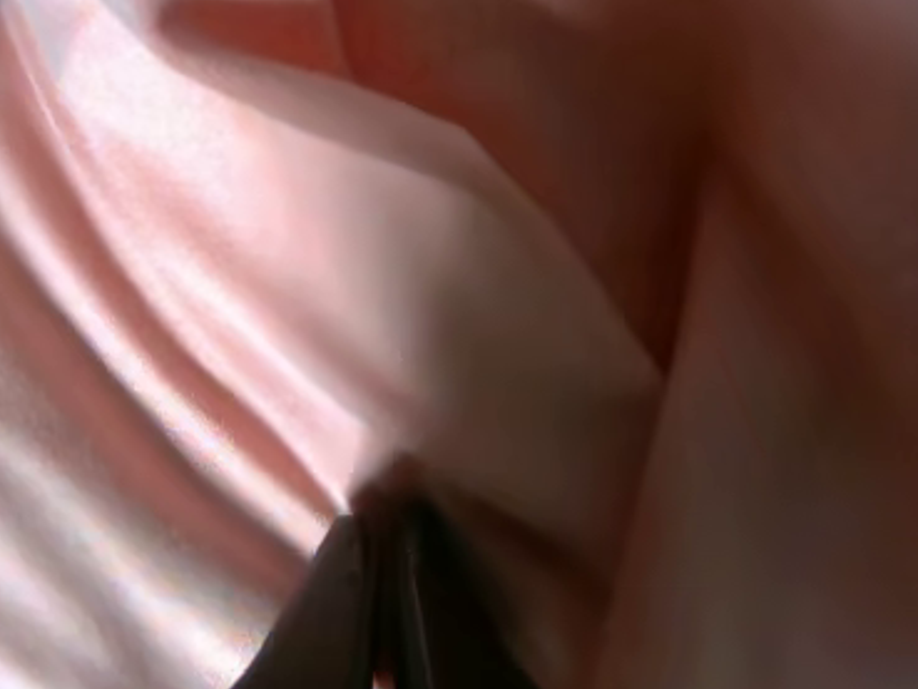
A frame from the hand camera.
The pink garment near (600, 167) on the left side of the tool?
No
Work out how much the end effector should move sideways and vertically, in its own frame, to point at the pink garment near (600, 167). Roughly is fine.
Go 0.03 m right and 0.04 m up.
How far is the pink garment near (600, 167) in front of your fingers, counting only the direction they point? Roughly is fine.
0.02 m along the approach axis.
